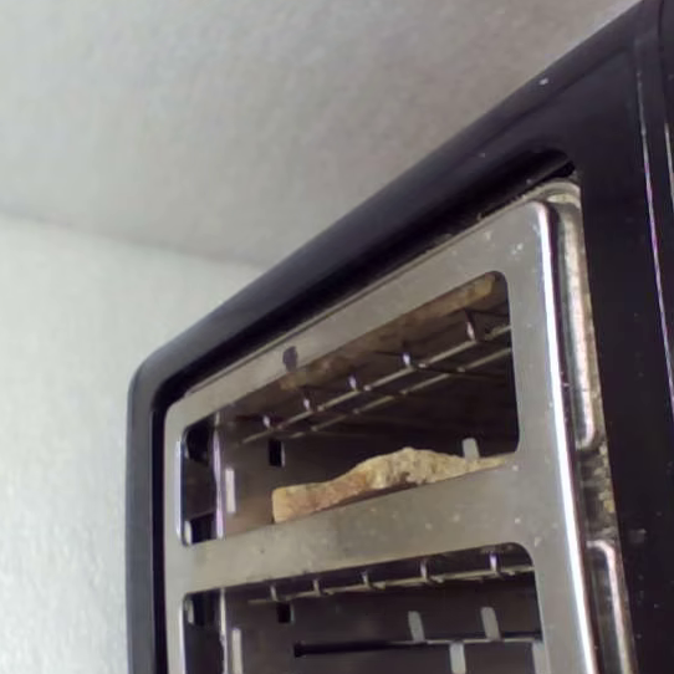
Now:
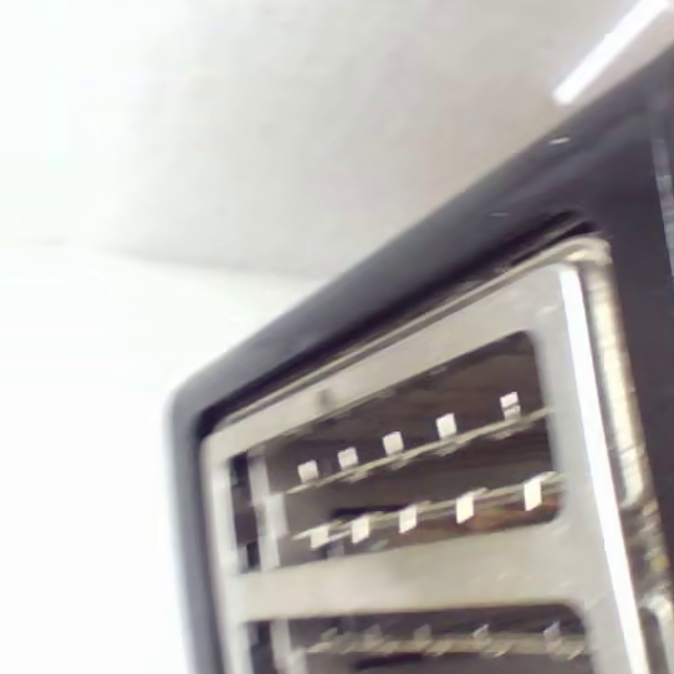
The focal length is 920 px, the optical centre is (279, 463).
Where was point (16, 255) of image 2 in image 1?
out of view
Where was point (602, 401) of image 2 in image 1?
[564, 336]
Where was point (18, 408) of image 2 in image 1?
out of view
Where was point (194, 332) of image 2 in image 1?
[168, 320]
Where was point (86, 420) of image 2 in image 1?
[48, 392]
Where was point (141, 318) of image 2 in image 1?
[115, 300]
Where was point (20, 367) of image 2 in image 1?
out of view
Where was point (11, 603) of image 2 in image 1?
out of view
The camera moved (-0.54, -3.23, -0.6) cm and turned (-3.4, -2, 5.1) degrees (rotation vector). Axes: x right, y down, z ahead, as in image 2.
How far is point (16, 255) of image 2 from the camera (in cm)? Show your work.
Match in image 1: out of view, so can't triangulate
Depth by eye ≈ 50.1 cm
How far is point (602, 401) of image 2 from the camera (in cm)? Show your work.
Match in image 1: (564, 336)
Lens distortion: small
Corrected for the turn = (564, 336) rotated by (3.4, 2, -5.1) degrees = (588, 251)
Parallax in y = 251 - 401 = -150 px
Pixels from centre = 251 - 463 = -212 px
Depth = (focal length × move down - pixels from centre × move ahead) / parallax = (920 × (-3.23) - (-212) × (-0.6)) / (-150) = (-2971.6 - 127.2) / (-150) = -3098.8 / (-150) = 20.7 cm
